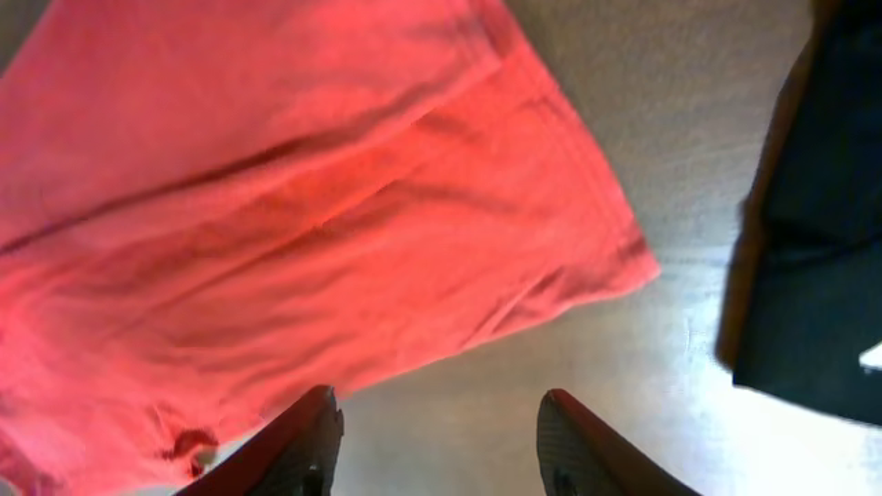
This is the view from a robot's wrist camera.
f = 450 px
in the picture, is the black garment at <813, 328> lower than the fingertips No.
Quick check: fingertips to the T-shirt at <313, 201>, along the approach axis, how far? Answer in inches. About 7.9 inches, forward only.
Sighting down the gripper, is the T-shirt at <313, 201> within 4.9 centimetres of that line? No.
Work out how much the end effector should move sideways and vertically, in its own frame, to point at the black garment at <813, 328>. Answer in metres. Shift 0.193 metres right and 0.062 metres down.
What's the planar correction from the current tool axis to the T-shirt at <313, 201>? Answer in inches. Shift 3.2 inches left and 0.9 inches down.
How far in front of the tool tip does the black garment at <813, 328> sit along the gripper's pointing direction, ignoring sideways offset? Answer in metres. 0.119 metres ahead.
